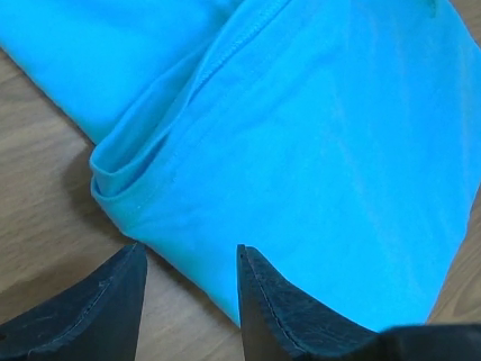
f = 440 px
the cloth located at (283, 96) from gripper fingertips (inches) = 4
